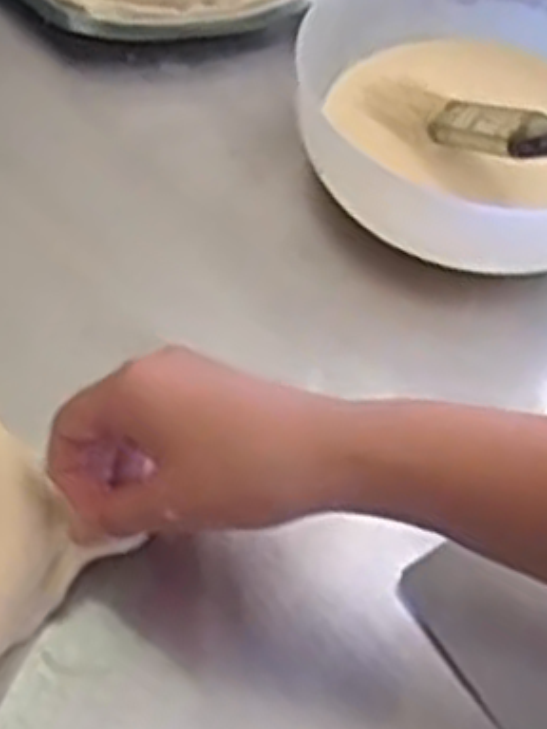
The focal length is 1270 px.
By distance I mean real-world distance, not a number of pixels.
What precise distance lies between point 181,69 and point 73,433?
26.6 centimetres

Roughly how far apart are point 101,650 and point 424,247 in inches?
9.10

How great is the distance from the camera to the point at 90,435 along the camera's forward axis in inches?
18.22

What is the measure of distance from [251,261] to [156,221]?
0.05 m

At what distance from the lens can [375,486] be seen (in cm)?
40.9

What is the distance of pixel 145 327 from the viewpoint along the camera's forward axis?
0.56 m

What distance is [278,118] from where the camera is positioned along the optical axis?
631 millimetres

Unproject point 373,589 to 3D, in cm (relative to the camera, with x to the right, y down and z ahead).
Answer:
(3.9, 8.8, 50.5)

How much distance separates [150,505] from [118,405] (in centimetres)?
3.9

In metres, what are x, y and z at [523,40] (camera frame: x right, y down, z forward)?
(0.128, -0.167, 0.676)

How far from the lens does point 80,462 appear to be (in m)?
0.47

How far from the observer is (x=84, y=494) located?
1.534 ft

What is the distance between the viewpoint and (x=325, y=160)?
0.58 m

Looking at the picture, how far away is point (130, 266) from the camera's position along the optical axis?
0.58 meters

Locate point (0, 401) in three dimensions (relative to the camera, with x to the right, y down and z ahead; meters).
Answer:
(-0.117, 0.016, 0.535)

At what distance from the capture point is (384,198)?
22.04 inches
